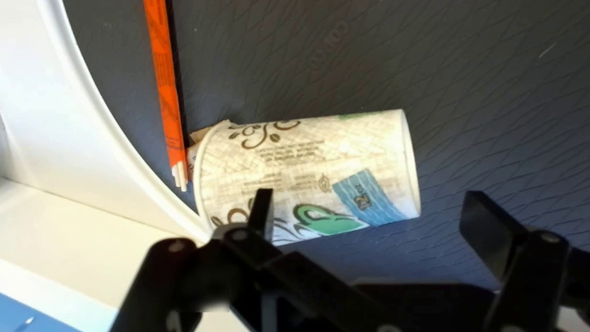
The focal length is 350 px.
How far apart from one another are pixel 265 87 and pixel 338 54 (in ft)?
0.18

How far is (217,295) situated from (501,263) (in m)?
0.10

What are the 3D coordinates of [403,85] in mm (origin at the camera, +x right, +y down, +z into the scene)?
(63, -47, 204)

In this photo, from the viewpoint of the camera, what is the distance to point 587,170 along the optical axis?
0.19 meters

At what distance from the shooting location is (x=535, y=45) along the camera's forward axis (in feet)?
0.56

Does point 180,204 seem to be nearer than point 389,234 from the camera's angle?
No

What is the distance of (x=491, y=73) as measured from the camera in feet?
0.60

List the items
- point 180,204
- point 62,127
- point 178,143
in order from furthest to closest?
point 62,127, point 180,204, point 178,143

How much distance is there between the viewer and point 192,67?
25.2cm

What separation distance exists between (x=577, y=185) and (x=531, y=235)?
4.45 inches

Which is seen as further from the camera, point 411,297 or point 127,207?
point 127,207

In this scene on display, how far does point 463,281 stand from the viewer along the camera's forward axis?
0.26m

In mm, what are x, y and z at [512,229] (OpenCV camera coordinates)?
(78, 23, 124)

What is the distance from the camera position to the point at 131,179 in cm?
37.3

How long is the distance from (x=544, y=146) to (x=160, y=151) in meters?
0.28

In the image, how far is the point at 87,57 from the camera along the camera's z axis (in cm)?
28.4

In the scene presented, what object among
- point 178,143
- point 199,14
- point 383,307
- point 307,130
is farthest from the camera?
point 178,143

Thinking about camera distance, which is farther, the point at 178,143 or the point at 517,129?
the point at 178,143

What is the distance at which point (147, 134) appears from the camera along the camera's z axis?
301mm

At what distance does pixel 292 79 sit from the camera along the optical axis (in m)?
0.23

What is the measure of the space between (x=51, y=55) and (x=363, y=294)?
1.207 ft

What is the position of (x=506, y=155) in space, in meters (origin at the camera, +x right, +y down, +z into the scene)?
(0.123, -0.006, 0.202)

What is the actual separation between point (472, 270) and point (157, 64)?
27.0 cm
